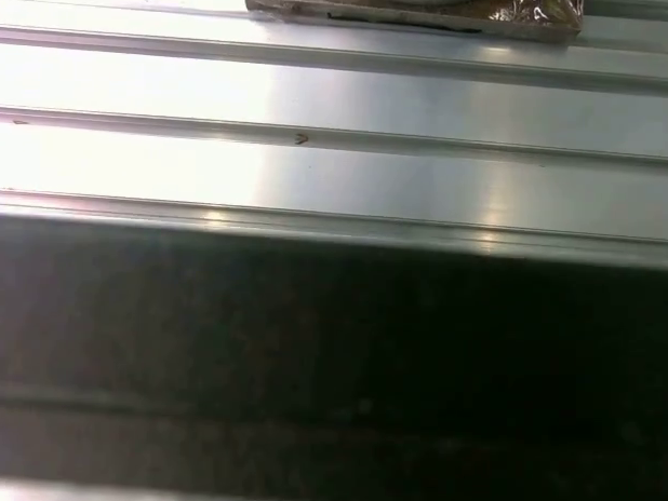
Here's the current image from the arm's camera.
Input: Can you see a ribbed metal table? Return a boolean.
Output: True
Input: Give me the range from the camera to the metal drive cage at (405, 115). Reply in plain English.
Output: I don't see a metal drive cage.
